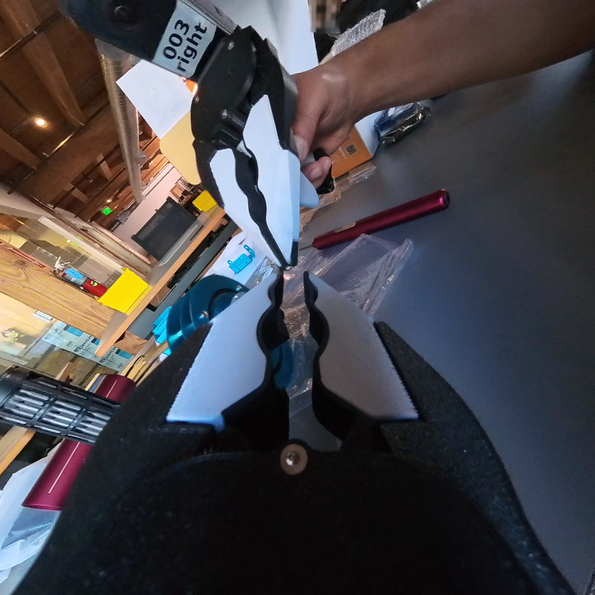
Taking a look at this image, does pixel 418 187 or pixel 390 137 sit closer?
pixel 418 187

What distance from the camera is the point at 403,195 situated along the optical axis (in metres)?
0.30

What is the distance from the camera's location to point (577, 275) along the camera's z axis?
0.14 m

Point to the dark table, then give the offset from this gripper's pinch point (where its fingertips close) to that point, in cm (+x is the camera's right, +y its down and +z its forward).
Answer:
[482,289], offset (12.8, 0.9, 1.9)

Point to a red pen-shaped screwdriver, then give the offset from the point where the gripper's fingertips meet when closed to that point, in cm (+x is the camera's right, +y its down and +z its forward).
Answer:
(383,220), offset (9.4, -7.0, 12.2)

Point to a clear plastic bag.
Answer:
(354, 273)

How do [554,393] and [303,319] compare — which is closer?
[554,393]

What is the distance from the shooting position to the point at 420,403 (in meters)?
0.07

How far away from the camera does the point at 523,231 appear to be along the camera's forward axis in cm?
17.7

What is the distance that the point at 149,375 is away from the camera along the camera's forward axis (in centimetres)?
7.4

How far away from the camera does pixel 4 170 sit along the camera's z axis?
4765 mm

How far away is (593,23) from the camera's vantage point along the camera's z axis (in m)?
0.20

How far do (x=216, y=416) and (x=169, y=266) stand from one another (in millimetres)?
1393

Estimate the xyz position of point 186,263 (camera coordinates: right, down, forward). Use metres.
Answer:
(-0.613, -0.185, 1.373)

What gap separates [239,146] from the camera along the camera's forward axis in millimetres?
189

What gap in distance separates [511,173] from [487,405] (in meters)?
0.20

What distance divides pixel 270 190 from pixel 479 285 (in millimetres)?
157

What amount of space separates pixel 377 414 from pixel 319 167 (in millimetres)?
213

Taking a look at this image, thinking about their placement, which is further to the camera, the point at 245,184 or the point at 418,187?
the point at 418,187

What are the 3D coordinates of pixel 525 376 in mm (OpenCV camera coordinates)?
(119, 42, 131)
